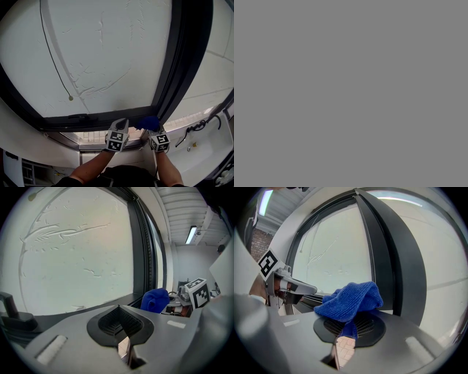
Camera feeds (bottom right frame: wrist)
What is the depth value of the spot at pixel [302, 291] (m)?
The camera is 0.12m from the spot at pixel [302, 291].
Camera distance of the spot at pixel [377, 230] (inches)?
The camera is 4in from the spot at pixel [377, 230].
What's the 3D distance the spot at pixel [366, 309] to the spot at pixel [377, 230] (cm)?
Approximately 18cm.
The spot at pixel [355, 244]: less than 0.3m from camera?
Yep.
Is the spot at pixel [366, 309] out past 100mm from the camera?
Nope.
